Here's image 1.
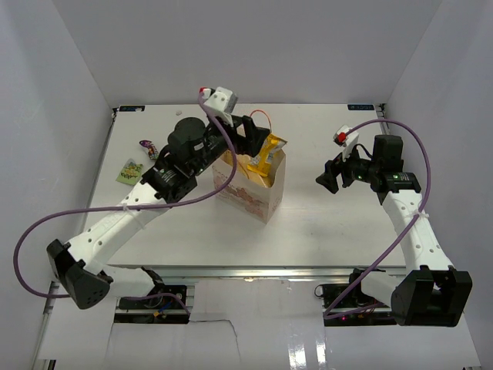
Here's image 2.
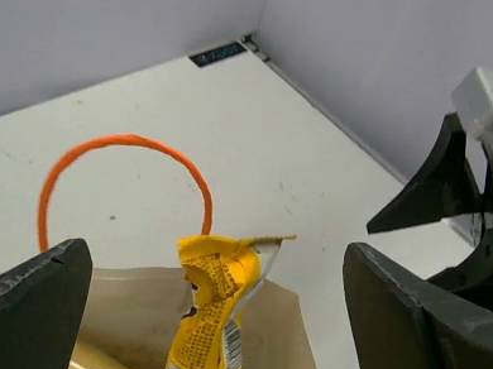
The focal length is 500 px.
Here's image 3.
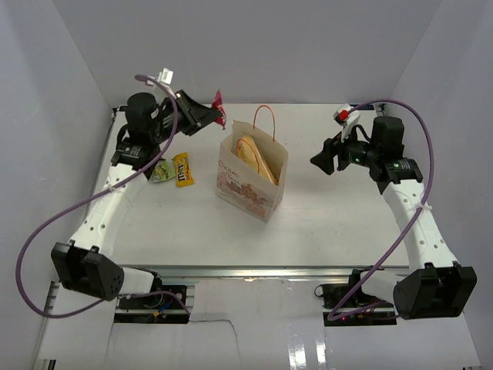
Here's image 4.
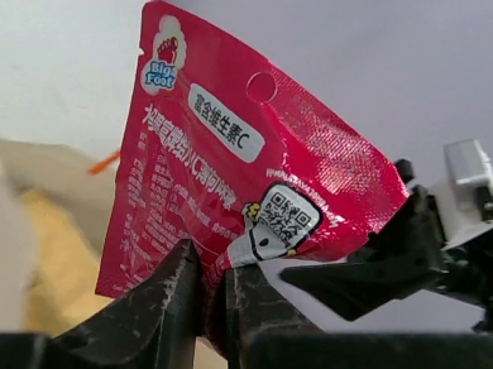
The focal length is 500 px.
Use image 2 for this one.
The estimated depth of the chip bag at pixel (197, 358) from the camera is 23.7 cm.
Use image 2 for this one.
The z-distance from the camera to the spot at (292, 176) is 70.8 cm.
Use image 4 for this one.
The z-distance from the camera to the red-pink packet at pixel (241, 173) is 11.7 cm.
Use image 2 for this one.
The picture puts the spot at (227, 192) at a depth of 66.2 cm.
